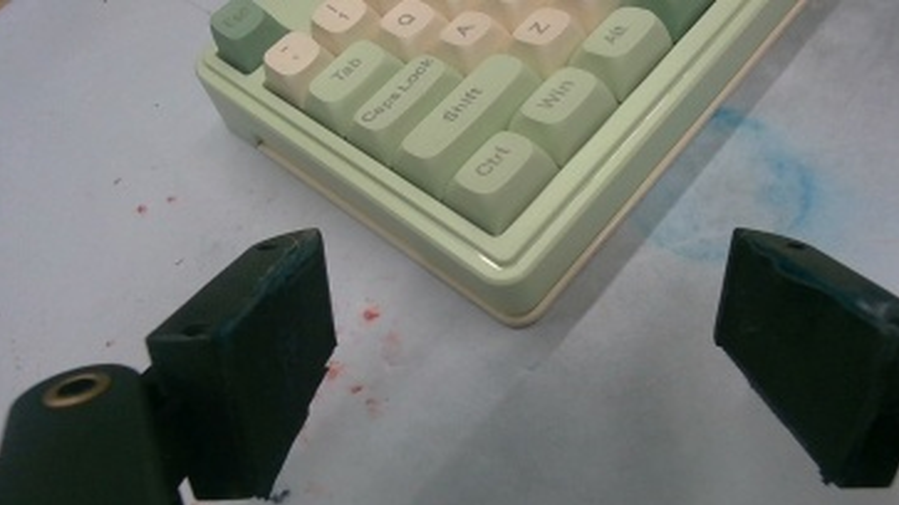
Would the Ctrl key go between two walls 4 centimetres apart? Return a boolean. true
